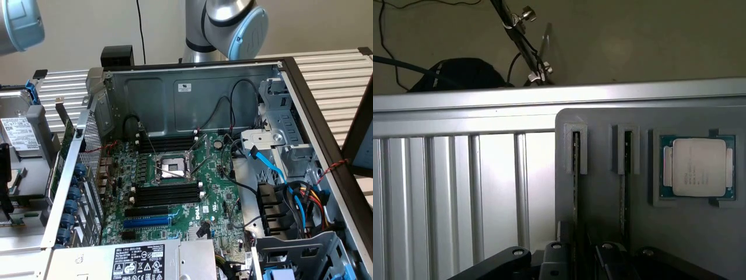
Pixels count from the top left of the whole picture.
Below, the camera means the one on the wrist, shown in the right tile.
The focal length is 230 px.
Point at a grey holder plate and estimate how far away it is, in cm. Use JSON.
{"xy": [606, 193], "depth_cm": 17.8}
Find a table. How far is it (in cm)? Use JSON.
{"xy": [448, 193], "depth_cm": 19.4}
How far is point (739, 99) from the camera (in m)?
0.186
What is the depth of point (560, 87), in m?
0.192
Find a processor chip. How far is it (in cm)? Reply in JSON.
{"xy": [695, 168], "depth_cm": 16.4}
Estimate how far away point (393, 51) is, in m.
1.107
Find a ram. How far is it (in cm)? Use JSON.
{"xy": [575, 175], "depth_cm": 16.3}
